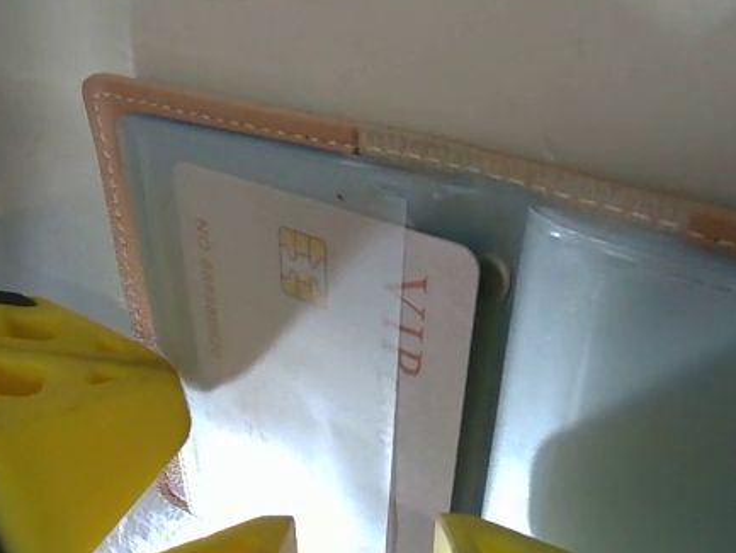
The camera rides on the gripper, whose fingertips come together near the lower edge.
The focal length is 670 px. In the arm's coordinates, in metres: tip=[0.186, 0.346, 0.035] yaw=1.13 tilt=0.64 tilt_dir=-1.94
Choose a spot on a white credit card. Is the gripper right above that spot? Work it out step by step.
White credit card: at (328, 395)
Where the gripper would land: (424, 487)
Error right in the picture ≈ -0.018 m
Error up in the picture ≈ 0.010 m
Picture right, in the arm's axes = (cos(yaw), sin(yaw)) = (cos(1.13), sin(1.13)) = (0.427, 0.904)
Picture up, in the arm's axes = (-sin(yaw), cos(yaw)) = (-0.904, 0.427)
Move = error right × picture right + error up × picture up = -0.018 × (0.427, 0.904) + 0.010 × (-0.904, 0.427) = (-0.017, -0.012) m
Goal = tip + move = (0.186, 0.346) + (-0.017, -0.012) = (0.169, 0.334) m
Length of the move = √((-0.017)² + (-0.012)²) = 0.021 m
Lined up (within 0.02 m)? 0.021 ≥ 0.02, so no
